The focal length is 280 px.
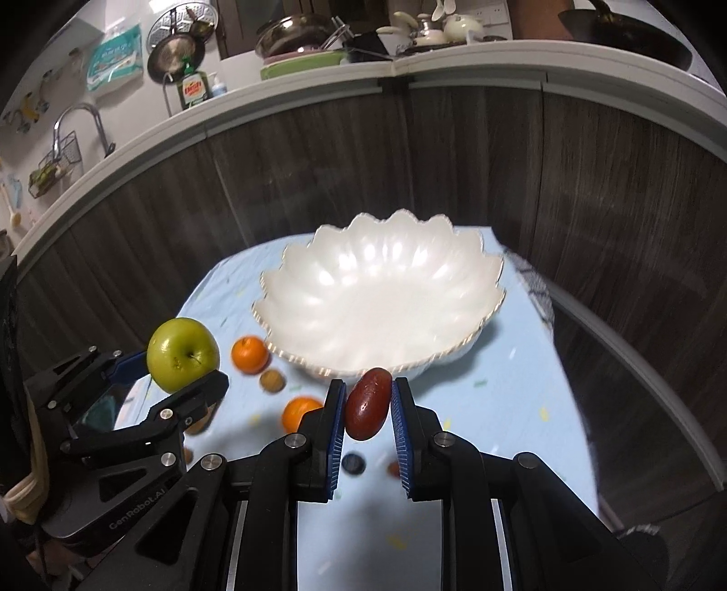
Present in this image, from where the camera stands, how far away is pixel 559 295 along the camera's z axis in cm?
39.4

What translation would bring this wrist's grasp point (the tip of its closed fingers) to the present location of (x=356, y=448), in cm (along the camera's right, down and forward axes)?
(-1.2, 8.4, 9.9)

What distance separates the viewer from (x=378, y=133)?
55.7 cm

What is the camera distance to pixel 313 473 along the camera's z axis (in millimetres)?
64

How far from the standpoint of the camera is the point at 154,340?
126 millimetres

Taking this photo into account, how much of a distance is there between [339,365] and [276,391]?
0.08m

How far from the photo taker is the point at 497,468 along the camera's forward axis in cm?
6.2

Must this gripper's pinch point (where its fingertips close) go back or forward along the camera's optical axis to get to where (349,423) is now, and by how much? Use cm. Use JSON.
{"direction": "back", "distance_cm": 2.7}

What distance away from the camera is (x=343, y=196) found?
2.048ft

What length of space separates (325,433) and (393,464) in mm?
166

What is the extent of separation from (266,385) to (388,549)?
0.20 m

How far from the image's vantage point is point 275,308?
319mm

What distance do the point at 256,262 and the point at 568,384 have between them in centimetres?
52.1

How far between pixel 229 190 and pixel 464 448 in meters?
0.61

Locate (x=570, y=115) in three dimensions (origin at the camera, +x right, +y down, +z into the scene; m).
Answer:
(0.263, -0.256, 0.221)

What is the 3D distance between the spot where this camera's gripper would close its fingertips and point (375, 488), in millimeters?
129

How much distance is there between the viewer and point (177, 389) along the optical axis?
4.93 inches

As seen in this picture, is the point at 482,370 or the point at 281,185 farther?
the point at 281,185

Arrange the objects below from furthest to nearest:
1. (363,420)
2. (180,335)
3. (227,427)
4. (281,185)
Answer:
1. (281,185)
2. (227,427)
3. (180,335)
4. (363,420)

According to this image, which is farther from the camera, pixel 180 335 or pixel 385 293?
pixel 385 293

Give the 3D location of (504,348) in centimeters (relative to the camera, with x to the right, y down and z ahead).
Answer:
(14.7, 3.8, 27.5)

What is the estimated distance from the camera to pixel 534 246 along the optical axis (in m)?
0.41

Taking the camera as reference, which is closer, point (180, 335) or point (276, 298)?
point (180, 335)

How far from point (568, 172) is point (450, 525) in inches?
16.62

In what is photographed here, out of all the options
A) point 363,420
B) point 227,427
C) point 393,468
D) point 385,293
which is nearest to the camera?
point 363,420

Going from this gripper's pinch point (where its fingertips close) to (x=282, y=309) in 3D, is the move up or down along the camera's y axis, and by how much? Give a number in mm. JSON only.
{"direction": "up", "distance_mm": 40}

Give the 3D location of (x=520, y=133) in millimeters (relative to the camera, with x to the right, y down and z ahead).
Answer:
(232, -272, 314)
